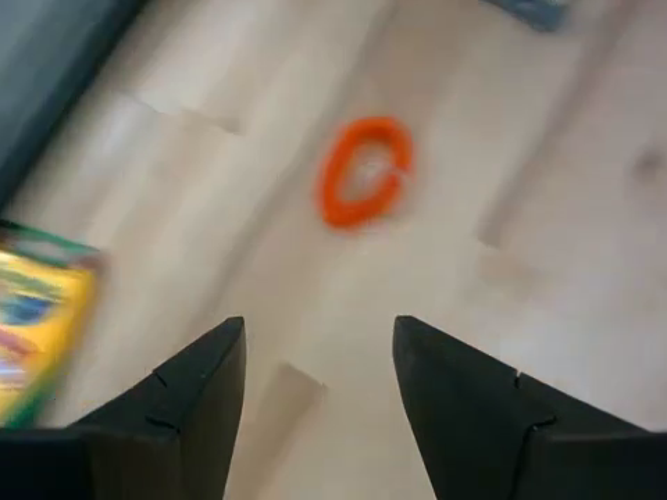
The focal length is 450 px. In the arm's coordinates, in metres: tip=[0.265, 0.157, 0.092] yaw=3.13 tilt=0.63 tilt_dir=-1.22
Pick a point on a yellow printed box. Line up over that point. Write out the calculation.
Yellow printed box: at (9, 327)
Spot straight below the gripper: (360, 345)
Offset right in the image ~ -0.182 m
Offset up in the image ~ 0.010 m
Image right, in the arm's axes = (cos(yaw), sin(yaw)) = (cos(3.13), sin(3.13)) = (-1.000, 0.012)
Image up, in the arm's axes = (-sin(yaw), cos(yaw)) = (-0.012, -1.000)
Move = offset right * image right + offset up * image up = -0.182 * (-1.000, 0.012) + 0.010 * (-0.012, -1.000) = (0.182, -0.012) m
Goal = tip + move = (0.265, 0.157) + (0.182, -0.012) = (0.447, 0.145) m
Length of the move = sqrt(0.182**2 + (-0.012)**2) = 0.182 m
Lined up already (within 0.02 m)? 0.182 >= 0.02, so no
